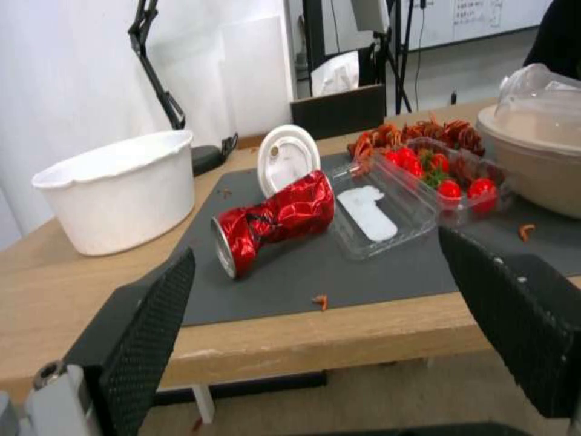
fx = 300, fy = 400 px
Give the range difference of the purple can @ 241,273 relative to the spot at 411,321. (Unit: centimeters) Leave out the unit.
not in frame
